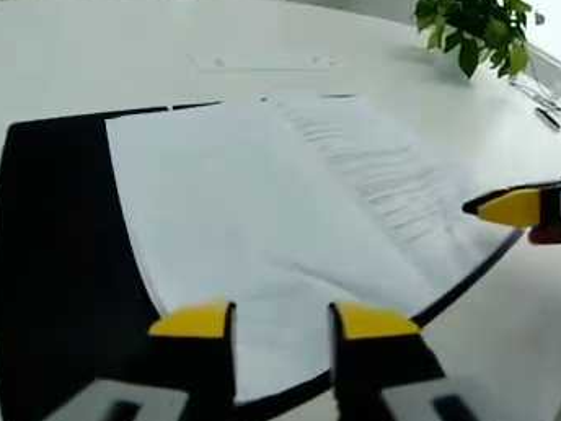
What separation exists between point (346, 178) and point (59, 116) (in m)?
0.31

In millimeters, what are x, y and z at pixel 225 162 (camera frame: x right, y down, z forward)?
(-49, -43, 307)

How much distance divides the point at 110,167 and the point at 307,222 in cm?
17.4

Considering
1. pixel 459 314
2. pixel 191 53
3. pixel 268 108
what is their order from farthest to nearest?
1. pixel 191 53
2. pixel 268 108
3. pixel 459 314

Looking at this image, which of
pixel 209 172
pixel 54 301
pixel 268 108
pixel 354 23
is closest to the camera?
pixel 54 301

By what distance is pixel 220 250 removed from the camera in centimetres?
23.7

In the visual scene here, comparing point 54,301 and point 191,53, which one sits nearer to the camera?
point 54,301

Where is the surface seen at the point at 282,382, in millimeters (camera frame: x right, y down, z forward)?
(1, 98, 178)

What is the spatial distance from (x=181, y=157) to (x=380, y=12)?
295.4 centimetres

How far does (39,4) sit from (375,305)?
3.069ft

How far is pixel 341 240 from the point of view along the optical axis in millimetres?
263

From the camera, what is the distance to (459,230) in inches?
11.67

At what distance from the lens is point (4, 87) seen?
1.024ft

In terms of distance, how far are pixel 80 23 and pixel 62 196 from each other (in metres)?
0.49

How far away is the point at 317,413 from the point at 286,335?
5.3cm

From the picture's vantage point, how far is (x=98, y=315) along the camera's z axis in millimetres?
180

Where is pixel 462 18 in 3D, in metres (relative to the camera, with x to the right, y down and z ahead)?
(0.476, -0.470, 0.693)

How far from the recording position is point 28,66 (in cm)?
36.1

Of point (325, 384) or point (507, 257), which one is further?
point (507, 257)

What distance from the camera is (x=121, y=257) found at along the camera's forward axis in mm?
215

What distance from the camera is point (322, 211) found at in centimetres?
28.4

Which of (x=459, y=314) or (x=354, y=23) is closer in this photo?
(x=459, y=314)

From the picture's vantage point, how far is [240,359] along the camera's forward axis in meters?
0.18
